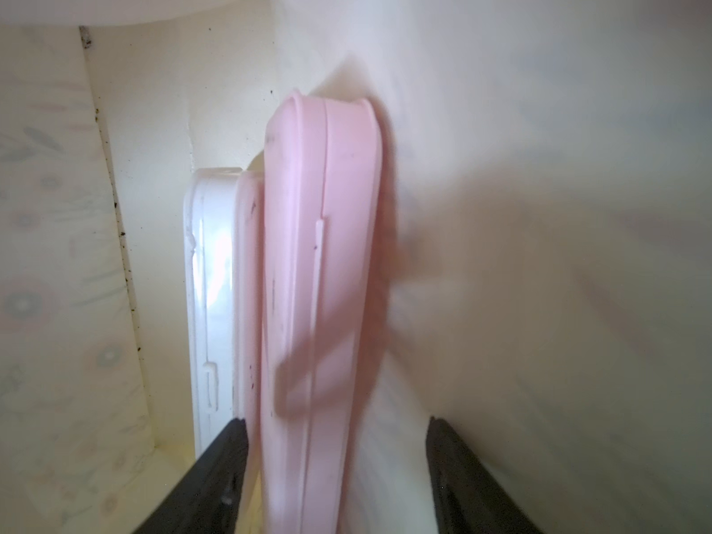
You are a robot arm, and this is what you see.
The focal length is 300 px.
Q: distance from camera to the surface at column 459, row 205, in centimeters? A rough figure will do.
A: 8 centimeters, roughly.
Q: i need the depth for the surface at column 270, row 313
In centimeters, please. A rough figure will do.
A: 9 centimeters from the camera.
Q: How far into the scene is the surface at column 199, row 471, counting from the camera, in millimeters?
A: Looks like 69 millimeters.
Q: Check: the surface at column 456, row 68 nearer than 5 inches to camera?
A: yes
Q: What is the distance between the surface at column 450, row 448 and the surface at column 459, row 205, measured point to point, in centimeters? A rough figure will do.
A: About 6 centimeters apart.
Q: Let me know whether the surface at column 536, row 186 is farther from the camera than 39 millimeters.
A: yes
